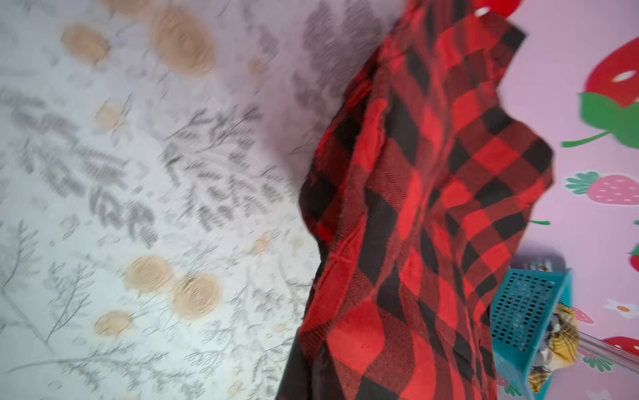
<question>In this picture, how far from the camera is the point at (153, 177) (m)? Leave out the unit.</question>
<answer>0.162</answer>
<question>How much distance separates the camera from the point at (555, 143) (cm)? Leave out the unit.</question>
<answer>36.9</answer>
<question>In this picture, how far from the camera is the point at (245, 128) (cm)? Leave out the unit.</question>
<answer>19.0</answer>
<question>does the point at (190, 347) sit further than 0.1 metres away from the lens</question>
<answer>yep</answer>
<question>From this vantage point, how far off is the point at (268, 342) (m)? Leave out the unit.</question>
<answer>0.236</answer>
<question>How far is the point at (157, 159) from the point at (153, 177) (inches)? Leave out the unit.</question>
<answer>0.5</answer>
